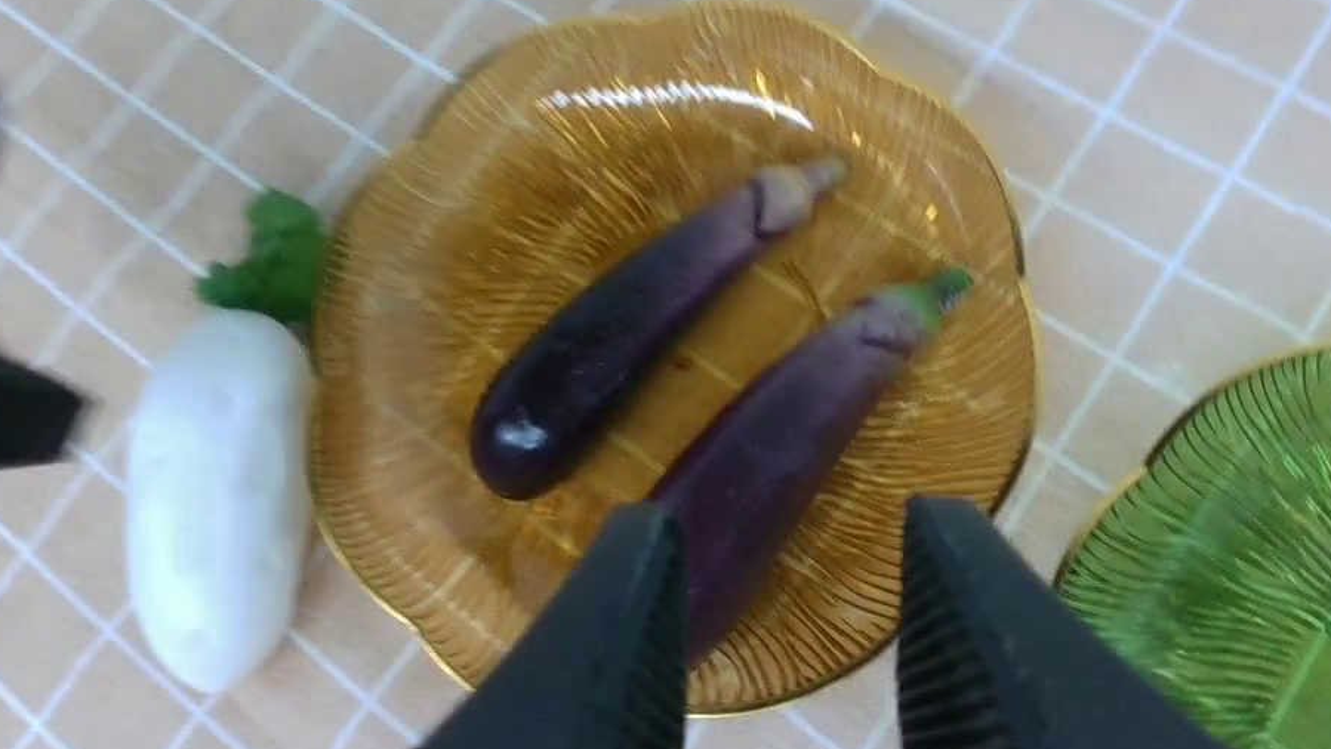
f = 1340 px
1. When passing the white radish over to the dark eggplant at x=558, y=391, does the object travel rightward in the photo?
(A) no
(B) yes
(B)
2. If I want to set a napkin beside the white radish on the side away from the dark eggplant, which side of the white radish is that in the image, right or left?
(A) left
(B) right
(A)
